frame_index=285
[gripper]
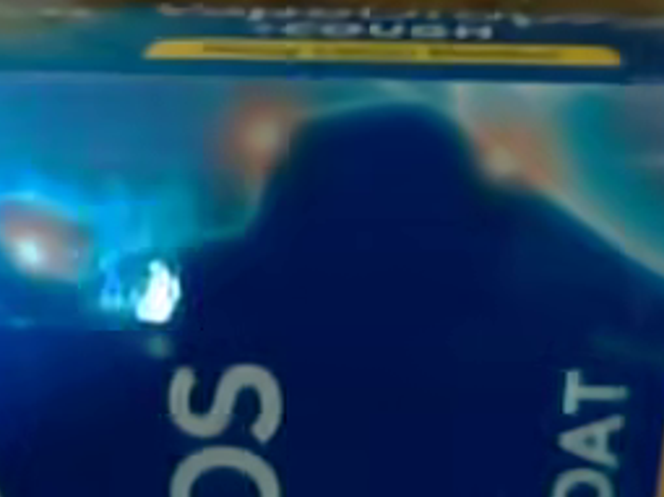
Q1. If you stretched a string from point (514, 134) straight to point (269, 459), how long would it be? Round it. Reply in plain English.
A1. Going straight from point (514, 134) to point (269, 459) covers 3cm.

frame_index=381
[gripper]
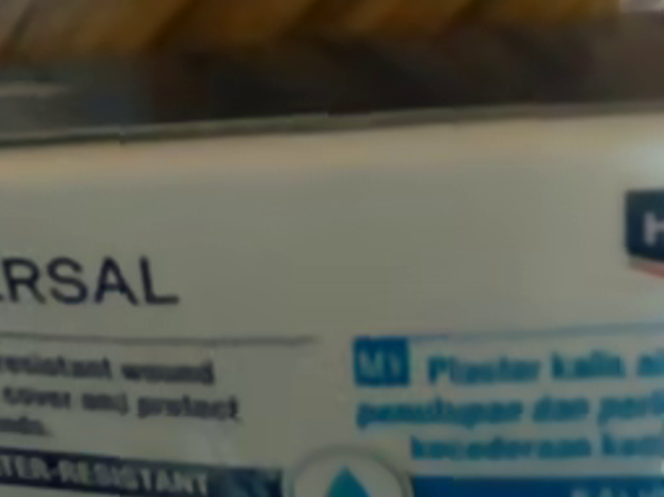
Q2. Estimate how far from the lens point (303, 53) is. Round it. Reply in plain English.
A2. In this image, the depth of point (303, 53) is roughly 7cm.

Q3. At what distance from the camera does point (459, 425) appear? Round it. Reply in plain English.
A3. As far as I can tell, point (459, 425) is 5cm from the camera.

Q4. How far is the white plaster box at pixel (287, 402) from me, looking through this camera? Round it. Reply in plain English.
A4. As far as I can tell, the white plaster box at pixel (287, 402) is 5cm from the camera.

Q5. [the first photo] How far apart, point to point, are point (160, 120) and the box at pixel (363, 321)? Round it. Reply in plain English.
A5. Measured point to point, point (160, 120) and the box at pixel (363, 321) are 2cm apart.

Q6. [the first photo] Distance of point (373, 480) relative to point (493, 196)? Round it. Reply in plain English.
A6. The 3D distance between point (493, 196) and point (373, 480) comes to 2cm.

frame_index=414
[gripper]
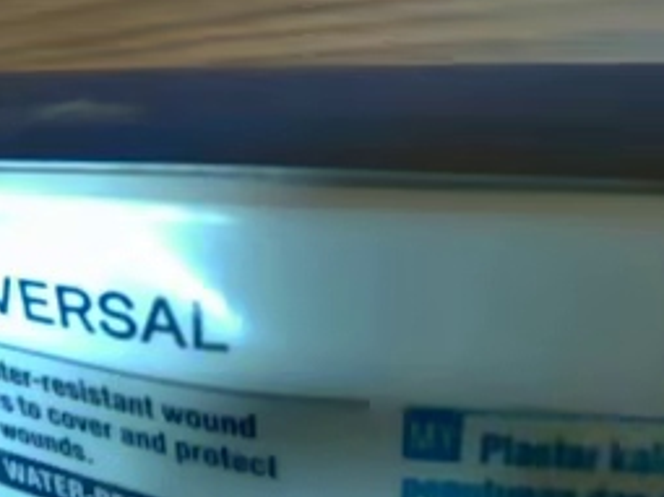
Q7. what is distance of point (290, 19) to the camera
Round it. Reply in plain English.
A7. Point (290, 19) appears at a camera distance of 36cm.

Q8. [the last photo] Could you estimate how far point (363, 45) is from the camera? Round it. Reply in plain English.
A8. From the lens, point (363, 45) is about 35cm away.

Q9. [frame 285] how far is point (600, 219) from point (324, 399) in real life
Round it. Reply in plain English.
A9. From point (324, 399) to point (600, 219) it is 2cm.

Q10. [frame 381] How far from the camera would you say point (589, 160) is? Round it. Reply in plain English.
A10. Point (589, 160) is at a depth of 4cm.

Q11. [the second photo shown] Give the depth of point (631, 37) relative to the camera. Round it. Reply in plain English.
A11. The distance between the lens and point (631, 37) is 7cm.

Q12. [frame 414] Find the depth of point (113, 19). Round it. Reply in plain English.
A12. Relative to the camera, point (113, 19) sits at a depth of 38cm.

